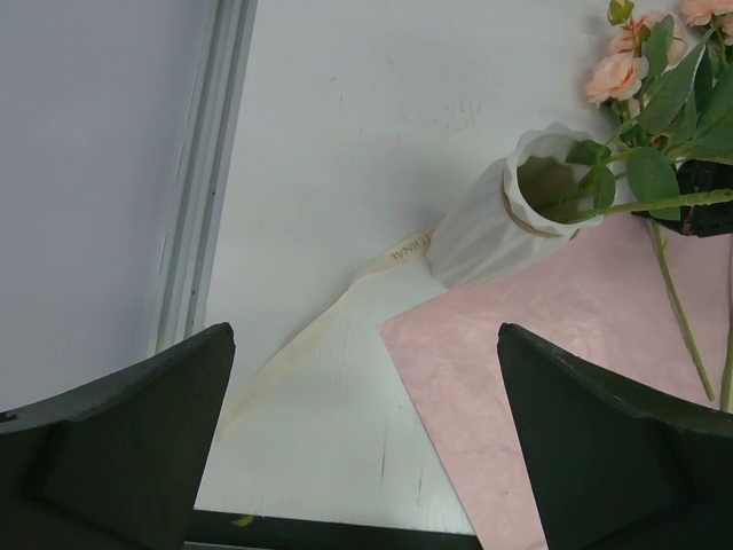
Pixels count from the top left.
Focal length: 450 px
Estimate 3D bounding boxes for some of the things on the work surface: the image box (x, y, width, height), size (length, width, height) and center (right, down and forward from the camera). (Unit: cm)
- white vase: [426, 124, 176, 164], [7.4, 6.9, 23.8], [10.1, -3.3, 38.6] cm

